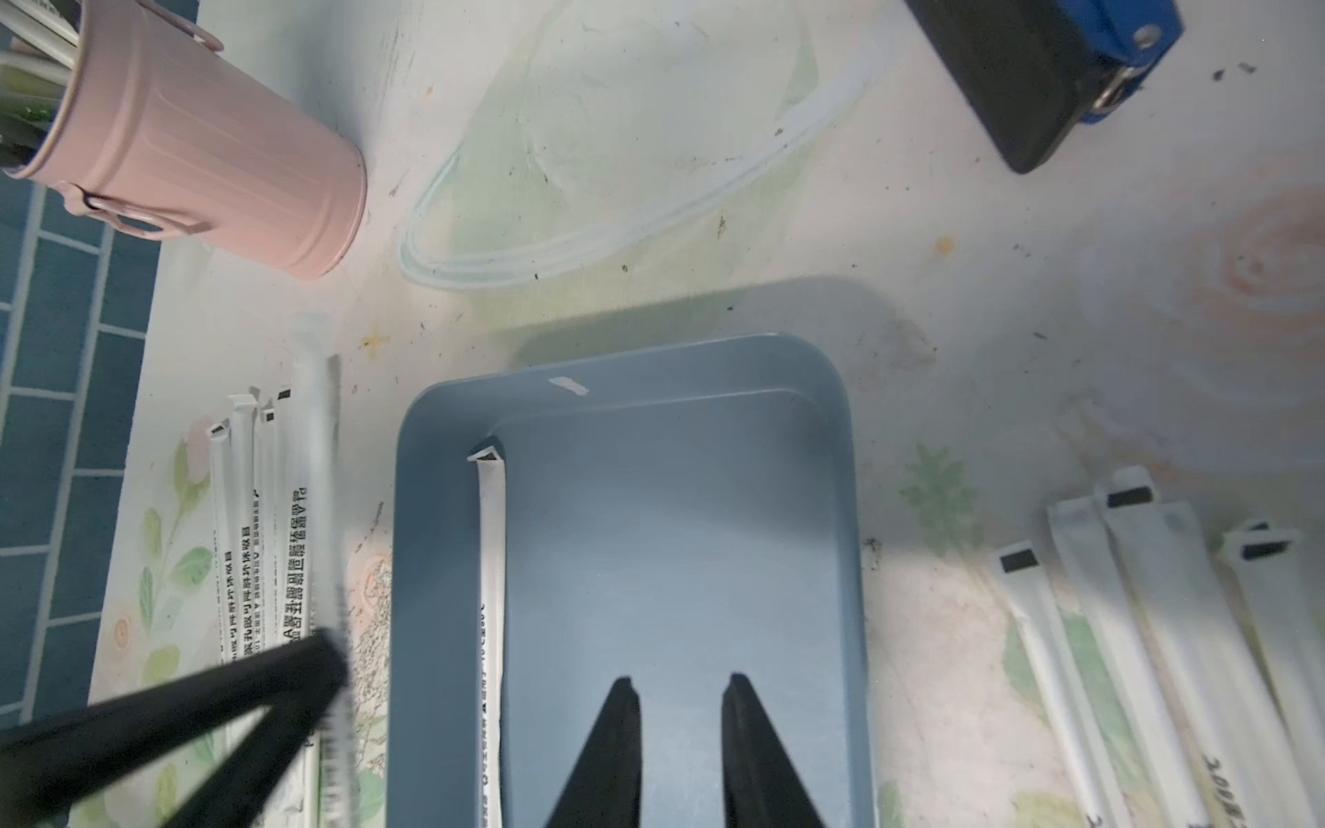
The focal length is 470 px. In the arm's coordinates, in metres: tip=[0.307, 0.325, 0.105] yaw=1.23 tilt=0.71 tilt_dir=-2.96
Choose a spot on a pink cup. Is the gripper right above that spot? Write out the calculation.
Pink cup: pixel (177, 148)
Spot straight below the gripper: (763, 603)
Error right in the picture ~ -0.252 m
Error up in the picture ~ 0.187 m
Picture right, in the arm's axes = (cos(yaw), sin(yaw)) = (cos(1.23), sin(1.23)) = (0.334, 0.942)
Picture up, in the arm's axes = (-sin(yaw), cos(yaw)) = (-0.942, 0.334)
Move = error right * picture right + error up * picture up = -0.252 * (0.334, 0.942) + 0.187 * (-0.942, 0.334) = (-0.260, -0.175) m
New position = tip + move = (0.307, 0.325) + (-0.260, -0.175) = (0.047, 0.150) m
Distance to move = sqrt((-0.260)**2 + (-0.175)**2) = 0.313 m
Lined up (within 0.02 m)? 0.313 >= 0.02, so no
